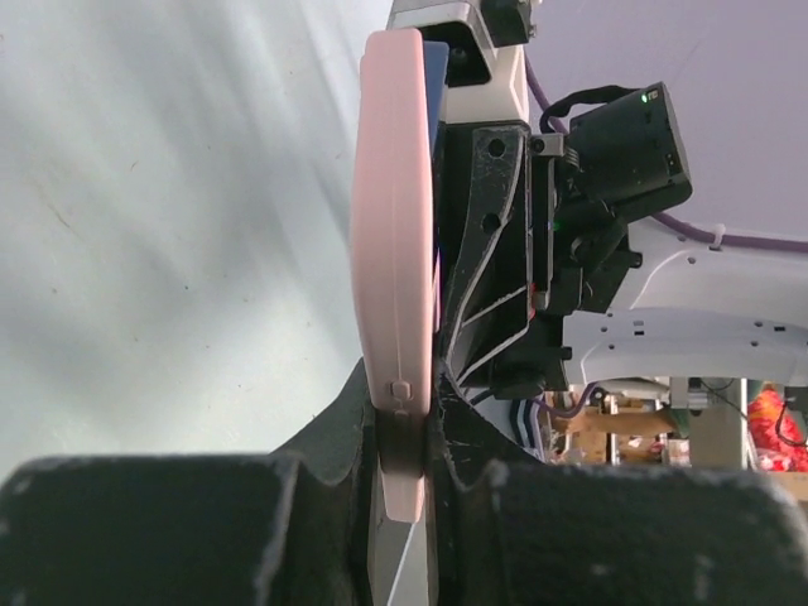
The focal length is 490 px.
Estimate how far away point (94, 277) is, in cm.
20.8
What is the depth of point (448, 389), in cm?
11.1
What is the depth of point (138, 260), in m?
0.228
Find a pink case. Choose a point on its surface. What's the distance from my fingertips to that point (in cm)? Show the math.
Where the fingertips would meet: pixel (402, 365), depth ≈ 14.9 cm
Pink case: pixel (394, 272), depth ≈ 7.6 cm
Ahead = object depth − fingertip depth = 7.6 − 14.9 = -7.3 cm
Right of the fingertips ≈ 0.0 cm
Down from the fingertips ≈ -2.3 cm
Distance = √(ahead² + right² + down²) = √((-7.3)² + 0.0² + (-2.3)²) = 7.7 cm
